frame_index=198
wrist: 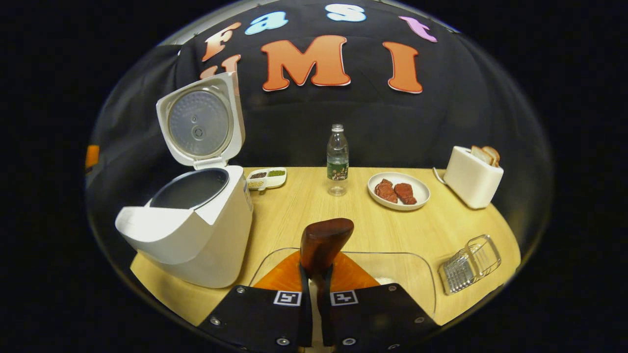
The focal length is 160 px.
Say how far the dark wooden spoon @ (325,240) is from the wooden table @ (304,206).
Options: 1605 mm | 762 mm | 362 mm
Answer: 362 mm
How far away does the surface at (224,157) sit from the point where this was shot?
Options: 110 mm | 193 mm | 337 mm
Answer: 337 mm
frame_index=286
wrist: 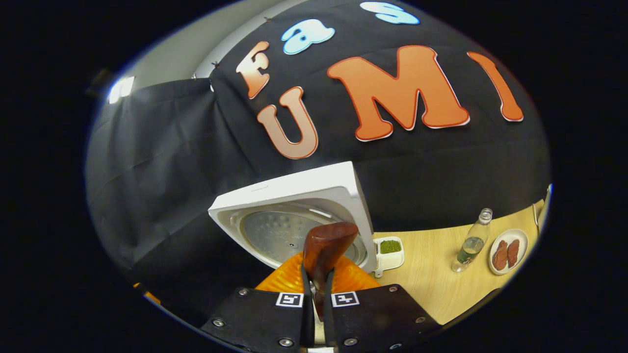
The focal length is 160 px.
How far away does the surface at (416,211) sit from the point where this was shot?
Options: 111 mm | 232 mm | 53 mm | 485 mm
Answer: 485 mm
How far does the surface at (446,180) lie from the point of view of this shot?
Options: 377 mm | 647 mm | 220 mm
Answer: 377 mm
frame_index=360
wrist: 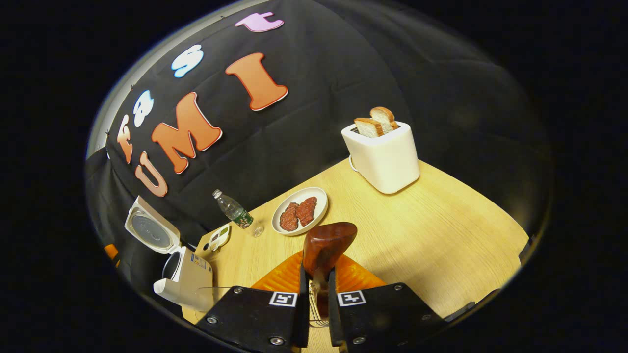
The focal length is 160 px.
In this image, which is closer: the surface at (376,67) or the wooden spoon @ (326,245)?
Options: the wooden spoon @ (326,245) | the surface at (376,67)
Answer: the wooden spoon @ (326,245)
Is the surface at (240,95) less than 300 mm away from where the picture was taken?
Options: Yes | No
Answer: No
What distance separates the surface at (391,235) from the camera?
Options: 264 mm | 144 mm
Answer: 264 mm
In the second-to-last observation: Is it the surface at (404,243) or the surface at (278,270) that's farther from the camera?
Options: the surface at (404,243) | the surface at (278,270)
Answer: the surface at (404,243)
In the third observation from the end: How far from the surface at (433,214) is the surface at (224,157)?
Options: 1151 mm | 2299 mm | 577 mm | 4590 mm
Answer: 577 mm
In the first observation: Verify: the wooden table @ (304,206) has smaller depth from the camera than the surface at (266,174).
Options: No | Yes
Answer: Yes
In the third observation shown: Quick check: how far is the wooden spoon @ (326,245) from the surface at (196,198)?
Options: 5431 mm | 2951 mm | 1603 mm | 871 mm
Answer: 871 mm
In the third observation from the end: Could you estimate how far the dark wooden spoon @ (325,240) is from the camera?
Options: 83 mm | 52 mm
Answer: 83 mm
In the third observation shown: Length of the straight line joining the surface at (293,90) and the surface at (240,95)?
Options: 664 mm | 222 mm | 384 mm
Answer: 222 mm
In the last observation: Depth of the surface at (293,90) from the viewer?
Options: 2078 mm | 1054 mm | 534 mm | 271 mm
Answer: 534 mm
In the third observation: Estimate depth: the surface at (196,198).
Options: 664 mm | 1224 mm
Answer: 664 mm
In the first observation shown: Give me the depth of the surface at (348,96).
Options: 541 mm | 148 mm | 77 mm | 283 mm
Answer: 541 mm
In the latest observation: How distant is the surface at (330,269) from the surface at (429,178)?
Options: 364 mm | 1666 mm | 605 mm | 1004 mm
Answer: 364 mm
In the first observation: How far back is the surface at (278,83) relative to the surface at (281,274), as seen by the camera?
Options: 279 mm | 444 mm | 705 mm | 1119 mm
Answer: 444 mm
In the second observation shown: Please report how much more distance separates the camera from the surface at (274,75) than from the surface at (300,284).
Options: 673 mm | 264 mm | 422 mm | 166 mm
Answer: 422 mm
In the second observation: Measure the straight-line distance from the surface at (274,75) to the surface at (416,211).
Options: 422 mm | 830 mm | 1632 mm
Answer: 830 mm
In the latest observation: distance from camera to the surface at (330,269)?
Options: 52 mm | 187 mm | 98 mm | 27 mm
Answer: 98 mm
